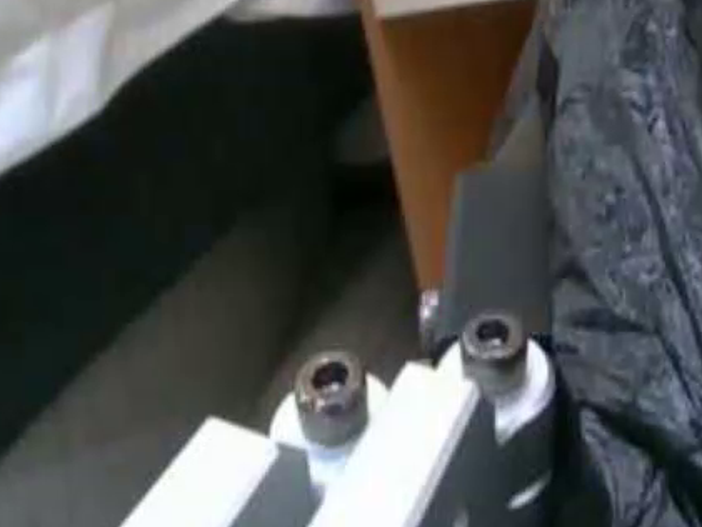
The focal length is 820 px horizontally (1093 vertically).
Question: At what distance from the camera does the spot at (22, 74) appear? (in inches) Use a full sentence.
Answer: The spot at (22, 74) appears at a camera distance of 17.2 in.

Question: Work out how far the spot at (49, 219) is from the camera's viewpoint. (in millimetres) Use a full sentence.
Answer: Along the camera's viewing axis, the spot at (49, 219) is 509 mm out.

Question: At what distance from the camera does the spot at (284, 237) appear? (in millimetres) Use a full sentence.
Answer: Seen from the camera, the spot at (284, 237) lies at a depth of 903 mm.

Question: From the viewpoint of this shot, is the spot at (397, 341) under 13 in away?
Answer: No

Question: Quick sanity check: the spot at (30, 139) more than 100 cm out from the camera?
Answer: No

